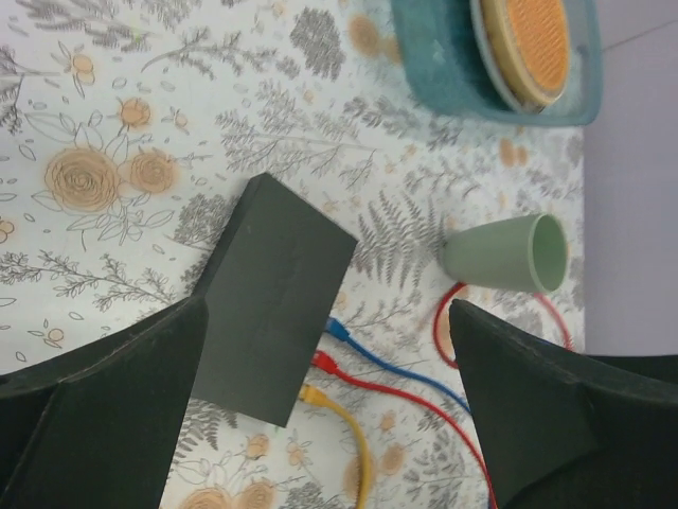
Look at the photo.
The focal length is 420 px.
Give the depth of the green cup at <509, 252> relative to the camera.
[A] 57.4 cm [B] 37.7 cm [C] 87.3 cm
B

Between the box at <270, 297> and pixel <422, 351>, which is further from where the shot was taken?
[A] the box at <270, 297> [B] pixel <422, 351>
B

what is distance between the green cup at <509, 252> and the box at <270, 297>
[A] 48.8 cm [B] 10.2 cm [C] 22.3 cm [D] 106.8 cm
C

